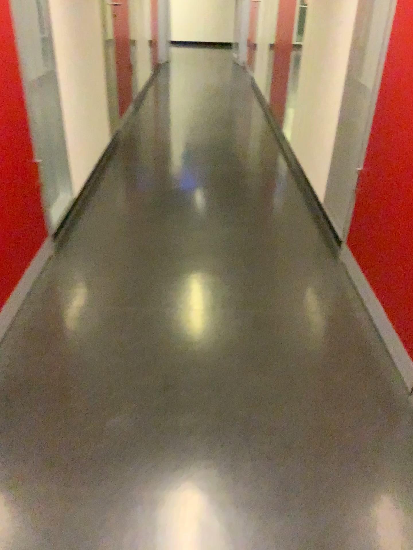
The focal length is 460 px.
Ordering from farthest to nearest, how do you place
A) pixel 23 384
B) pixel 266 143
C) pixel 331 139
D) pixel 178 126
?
pixel 178 126, pixel 266 143, pixel 331 139, pixel 23 384

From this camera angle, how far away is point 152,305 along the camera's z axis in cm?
202

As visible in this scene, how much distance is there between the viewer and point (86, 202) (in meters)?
2.97

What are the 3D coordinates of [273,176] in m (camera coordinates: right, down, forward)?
(0.51, -0.70, 3.48)

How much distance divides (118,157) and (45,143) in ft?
4.04

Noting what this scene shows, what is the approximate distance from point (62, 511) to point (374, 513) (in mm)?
831

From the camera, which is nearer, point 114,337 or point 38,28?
point 114,337

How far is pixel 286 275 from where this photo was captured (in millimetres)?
2273

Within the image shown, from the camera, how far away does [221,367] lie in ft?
5.57

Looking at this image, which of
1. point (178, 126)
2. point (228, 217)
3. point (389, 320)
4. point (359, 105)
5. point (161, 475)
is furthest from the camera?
point (178, 126)

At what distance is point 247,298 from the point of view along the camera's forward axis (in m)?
2.09

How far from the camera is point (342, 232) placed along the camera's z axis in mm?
2371

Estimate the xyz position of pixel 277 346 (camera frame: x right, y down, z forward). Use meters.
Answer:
(0.28, 0.30, 1.81)

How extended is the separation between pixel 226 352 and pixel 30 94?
68.0 inches

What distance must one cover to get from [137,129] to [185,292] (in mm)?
2857

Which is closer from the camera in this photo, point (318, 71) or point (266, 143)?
point (318, 71)

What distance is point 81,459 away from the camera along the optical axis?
1.35m

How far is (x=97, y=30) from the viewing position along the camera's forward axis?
3209mm

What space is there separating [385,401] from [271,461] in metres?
0.49

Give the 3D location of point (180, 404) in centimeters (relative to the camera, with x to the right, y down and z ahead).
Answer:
(-8, 45, 154)

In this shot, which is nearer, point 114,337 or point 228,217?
point 114,337

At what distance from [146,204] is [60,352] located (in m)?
1.45

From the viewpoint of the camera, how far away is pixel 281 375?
5.47 feet
